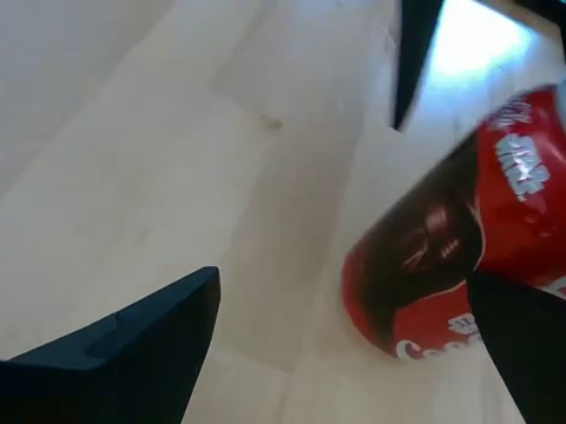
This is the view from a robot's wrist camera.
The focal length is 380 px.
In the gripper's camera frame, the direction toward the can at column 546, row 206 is up.
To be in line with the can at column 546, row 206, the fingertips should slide forty-four millimetres to the right.
